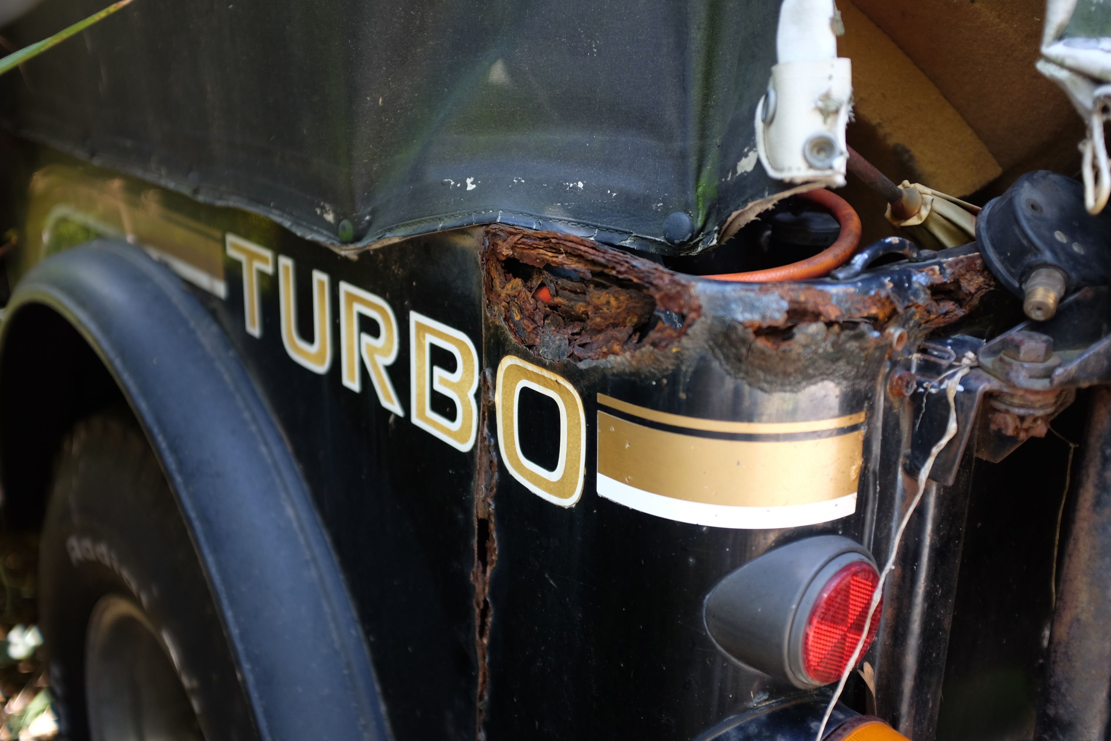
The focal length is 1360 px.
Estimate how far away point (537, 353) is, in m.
0.788
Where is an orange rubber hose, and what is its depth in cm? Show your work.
Pixel: (819, 259)
Endpoints: (711, 279), (858, 216)
Size in pixels = sqrt((858 - 711)^2 + (279 - 216)^2) = 160 px
Real size ≈ 9.5 cm
Distance = focal length * real size / size in pixels = 1360 * 9.5 / 160 = 80.8 cm
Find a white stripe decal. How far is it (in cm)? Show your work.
Pixel: (727, 511)
Endpoints: (598, 493), (851, 513)
Size in pixels = sqrt((851 - 598)^2 + (513 - 493)^2) = 254 px
Real size ≈ 13.7 cm
Distance = focal length * real size / size in pixels = 1360 * 13.7 / 254 = 73.4 cm
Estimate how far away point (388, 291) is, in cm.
90.8
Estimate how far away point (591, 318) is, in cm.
77.0
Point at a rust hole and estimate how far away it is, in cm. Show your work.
Pixel: (581, 297)
Endpoints: (486, 272), (692, 321)
Size in pixels = sqrt((692 - 486)^2 + (321 - 272)^2) = 212 px
Real size ≈ 12.0 cm
Distance = focal length * real size / size in pixels = 1360 * 12.0 / 212 = 77.0 cm
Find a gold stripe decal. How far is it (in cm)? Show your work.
Pixel: (728, 468)
Endpoints: (599, 457), (859, 477)
Size in pixels = sqrt((859 - 599)^2 + (477 - 457)^2) = 261 px
Real size ≈ 14.0 cm
Distance = focal length * real size / size in pixels = 1360 * 14.0 / 261 = 73.0 cm
